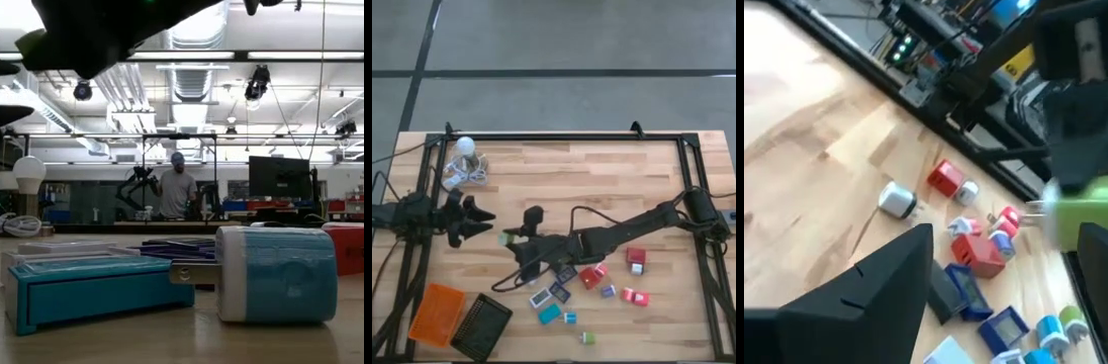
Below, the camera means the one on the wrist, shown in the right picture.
Compute the distance between the fingertips and the green block @ (x=1092, y=208). Give it in cm. Reply in plain English. Straight-line range from the fingertips to the green block @ (x=1092, y=208): 4.6 cm.
